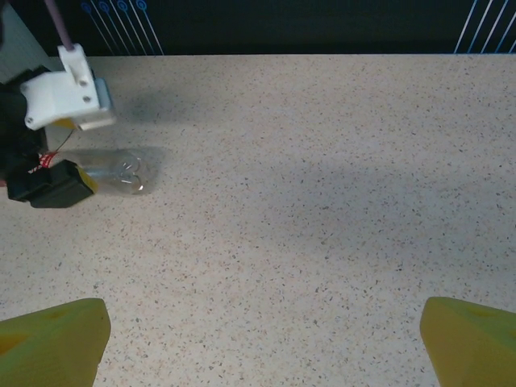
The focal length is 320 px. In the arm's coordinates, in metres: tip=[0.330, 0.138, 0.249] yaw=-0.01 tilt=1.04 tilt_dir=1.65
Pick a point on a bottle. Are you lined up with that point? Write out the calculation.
Bottle: at (118, 171)
Going straight down, the gripper lands at: (301, 371)
Error right in the picture ≈ -0.208 m
Error up in the picture ≈ 0.218 m
Picture right, in the arm's axes = (cos(yaw), sin(yaw)) = (cos(-0.01), sin(-0.01)) = (1.000, -0.010)
Picture up, in the arm's axes = (-sin(yaw), cos(yaw)) = (0.010, 1.000)
Move = error right · picture right + error up · picture up = -0.208 · (1.000, -0.010) + 0.218 · (0.010, 1.000) = (-0.206, 0.220) m
Goal = tip + move = (0.330, 0.138) + (-0.206, 0.220) = (0.124, 0.358) m
Distance to move = √((-0.206)² + 0.220²) = 0.301 m
Lined up (within 0.02 m)? 0.301 ≥ 0.02, so no
